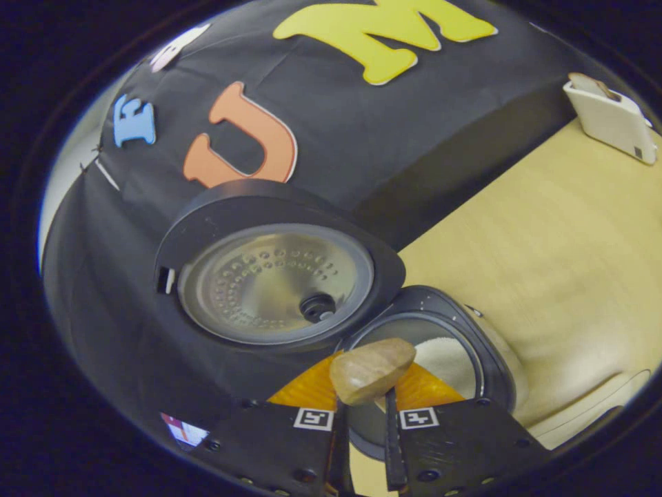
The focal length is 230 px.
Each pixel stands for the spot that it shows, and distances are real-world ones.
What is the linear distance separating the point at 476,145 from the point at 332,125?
0.305m

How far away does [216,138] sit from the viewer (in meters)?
0.459

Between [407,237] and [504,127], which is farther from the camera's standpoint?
[407,237]

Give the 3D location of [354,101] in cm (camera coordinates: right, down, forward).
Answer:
(3.2, -32.9, 35.6)

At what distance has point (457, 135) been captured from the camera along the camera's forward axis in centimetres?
35.7

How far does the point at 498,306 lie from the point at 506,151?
390mm

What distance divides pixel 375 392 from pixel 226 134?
2.005ft

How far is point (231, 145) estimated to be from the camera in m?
0.473

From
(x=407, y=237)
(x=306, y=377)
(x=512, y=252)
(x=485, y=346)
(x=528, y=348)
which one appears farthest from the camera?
(x=407, y=237)

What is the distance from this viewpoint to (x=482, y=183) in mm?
431

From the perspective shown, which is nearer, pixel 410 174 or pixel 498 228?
pixel 498 228

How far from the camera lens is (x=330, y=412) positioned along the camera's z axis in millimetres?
62

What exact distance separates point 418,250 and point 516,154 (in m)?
0.373

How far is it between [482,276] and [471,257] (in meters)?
0.055

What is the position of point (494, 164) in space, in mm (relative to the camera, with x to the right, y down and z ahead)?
(362, -233, 387)

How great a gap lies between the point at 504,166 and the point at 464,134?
143 millimetres

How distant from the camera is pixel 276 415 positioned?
58mm

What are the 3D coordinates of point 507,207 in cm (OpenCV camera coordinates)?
(35.2, -10.7, 35.1)

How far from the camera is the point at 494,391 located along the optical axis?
0.107m

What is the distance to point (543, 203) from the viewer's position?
11.13 inches

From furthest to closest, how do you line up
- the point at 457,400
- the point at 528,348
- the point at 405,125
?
the point at 405,125
the point at 528,348
the point at 457,400

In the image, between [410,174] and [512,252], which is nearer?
[512,252]

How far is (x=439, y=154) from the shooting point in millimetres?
399
